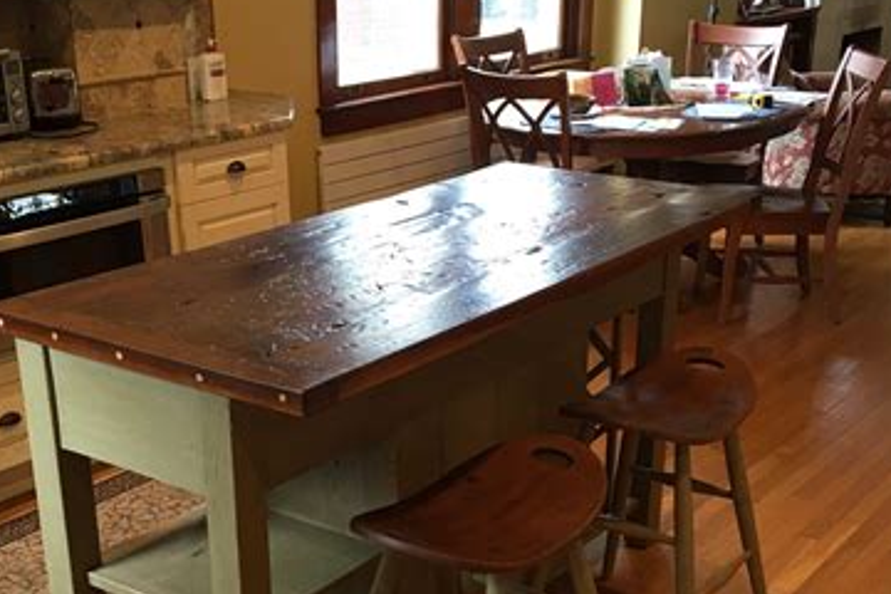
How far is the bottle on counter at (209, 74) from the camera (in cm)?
412.9
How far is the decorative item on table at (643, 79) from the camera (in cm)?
503.5
